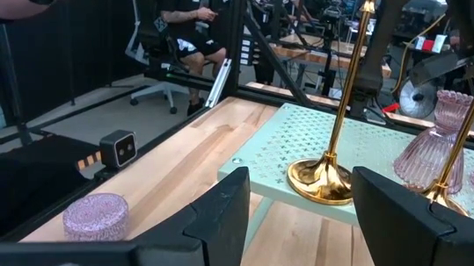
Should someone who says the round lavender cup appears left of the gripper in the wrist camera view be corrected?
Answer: no
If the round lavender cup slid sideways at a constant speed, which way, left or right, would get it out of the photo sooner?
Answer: left
